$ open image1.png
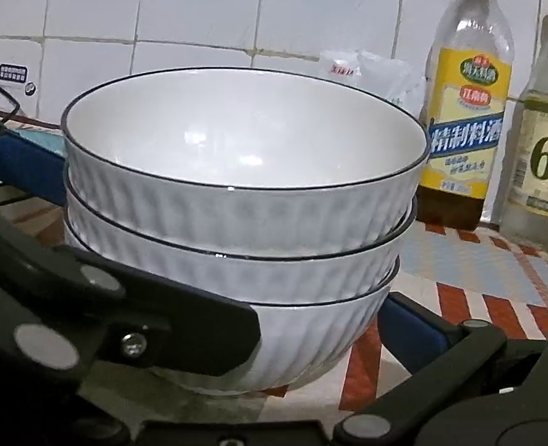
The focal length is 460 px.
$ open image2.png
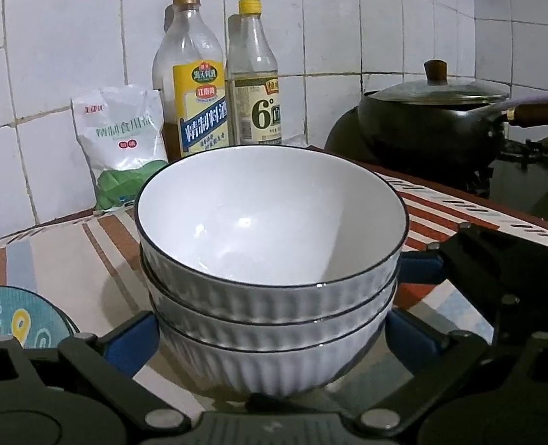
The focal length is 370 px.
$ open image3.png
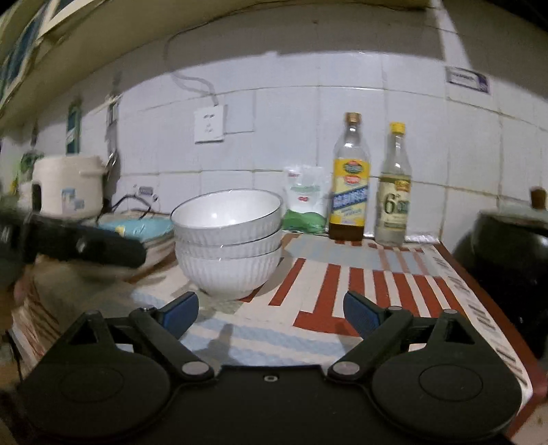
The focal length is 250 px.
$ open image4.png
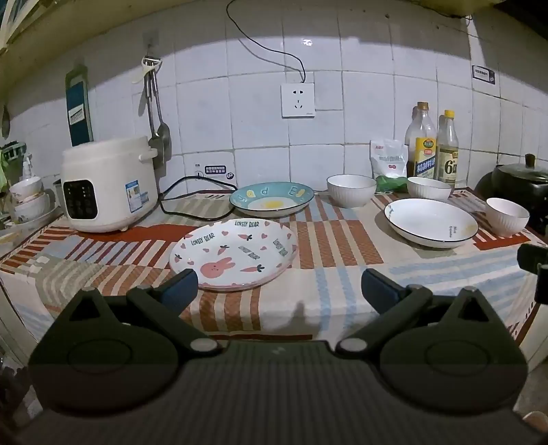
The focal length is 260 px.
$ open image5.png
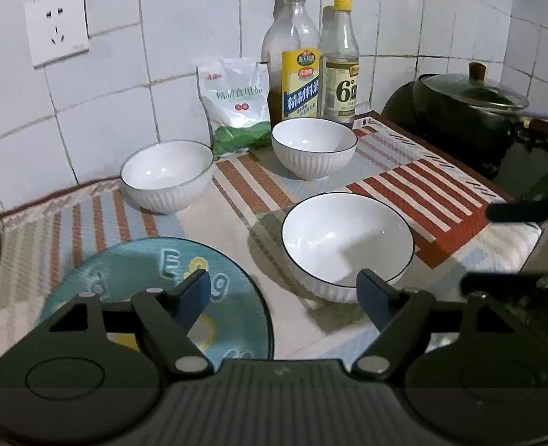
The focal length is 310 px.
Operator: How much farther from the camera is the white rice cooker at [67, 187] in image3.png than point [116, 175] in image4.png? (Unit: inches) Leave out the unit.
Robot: 3.6
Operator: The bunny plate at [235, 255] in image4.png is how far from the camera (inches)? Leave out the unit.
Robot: 15.9
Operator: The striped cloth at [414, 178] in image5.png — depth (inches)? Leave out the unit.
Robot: 17.1
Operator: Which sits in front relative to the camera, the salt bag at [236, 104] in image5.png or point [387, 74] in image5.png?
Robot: salt bag at [236, 104] in image5.png
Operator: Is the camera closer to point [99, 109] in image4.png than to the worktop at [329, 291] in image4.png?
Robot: no
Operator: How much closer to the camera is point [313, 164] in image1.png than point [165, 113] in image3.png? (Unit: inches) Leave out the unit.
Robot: 17.4
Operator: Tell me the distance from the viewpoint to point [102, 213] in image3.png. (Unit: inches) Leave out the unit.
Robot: 28.9
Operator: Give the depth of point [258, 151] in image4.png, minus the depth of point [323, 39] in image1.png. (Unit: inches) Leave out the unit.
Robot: 9.1
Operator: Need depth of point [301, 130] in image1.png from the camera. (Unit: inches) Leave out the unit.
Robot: 7.2
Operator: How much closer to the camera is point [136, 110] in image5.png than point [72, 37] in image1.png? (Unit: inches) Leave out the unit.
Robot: 4.2
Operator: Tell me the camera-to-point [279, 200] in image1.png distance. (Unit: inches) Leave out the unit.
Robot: 3.7
